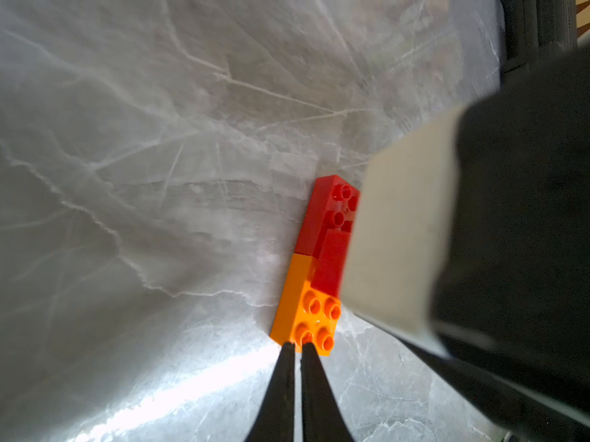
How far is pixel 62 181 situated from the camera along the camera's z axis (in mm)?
95

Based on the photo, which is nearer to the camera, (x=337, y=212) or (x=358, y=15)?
(x=337, y=212)

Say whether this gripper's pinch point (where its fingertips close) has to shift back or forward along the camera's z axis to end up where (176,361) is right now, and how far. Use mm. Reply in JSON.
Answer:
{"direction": "forward", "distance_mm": 21}

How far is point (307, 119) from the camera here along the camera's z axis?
16.4cm

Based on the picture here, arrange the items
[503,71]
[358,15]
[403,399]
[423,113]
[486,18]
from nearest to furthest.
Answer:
1. [358,15]
2. [403,399]
3. [423,113]
4. [486,18]
5. [503,71]

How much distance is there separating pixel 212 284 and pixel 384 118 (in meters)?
0.184

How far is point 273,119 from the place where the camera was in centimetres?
14.9

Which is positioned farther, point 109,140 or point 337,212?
point 337,212

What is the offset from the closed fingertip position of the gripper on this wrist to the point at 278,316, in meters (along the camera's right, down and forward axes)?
(-0.010, 0.002, 0.049)

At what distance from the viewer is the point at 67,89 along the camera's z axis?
0.096 meters

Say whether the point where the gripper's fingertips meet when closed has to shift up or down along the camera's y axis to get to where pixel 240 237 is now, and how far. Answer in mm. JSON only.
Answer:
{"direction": "up", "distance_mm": 41}

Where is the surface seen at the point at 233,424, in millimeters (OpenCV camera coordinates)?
(-32, 101, 133)

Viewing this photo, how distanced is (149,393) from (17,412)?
0.041 meters

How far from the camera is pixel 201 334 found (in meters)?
0.124

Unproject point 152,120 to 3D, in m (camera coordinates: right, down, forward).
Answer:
(-0.064, -0.043, 0.112)

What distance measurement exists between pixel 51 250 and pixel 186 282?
0.165 ft

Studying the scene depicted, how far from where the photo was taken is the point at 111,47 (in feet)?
0.341

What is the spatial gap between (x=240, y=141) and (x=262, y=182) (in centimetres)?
2.4

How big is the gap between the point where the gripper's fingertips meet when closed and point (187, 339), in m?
0.058

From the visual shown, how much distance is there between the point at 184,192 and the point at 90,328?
63 mm

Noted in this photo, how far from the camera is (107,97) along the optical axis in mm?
103

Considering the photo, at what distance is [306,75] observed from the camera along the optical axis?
164 millimetres

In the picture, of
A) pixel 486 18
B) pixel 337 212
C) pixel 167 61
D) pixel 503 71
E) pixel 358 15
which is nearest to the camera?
pixel 167 61

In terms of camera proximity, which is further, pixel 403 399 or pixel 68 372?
pixel 403 399

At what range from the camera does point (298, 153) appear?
0.159 m

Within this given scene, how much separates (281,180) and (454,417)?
12.69 inches

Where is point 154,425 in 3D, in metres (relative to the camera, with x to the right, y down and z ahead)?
(-0.062, 0.085, 0.112)
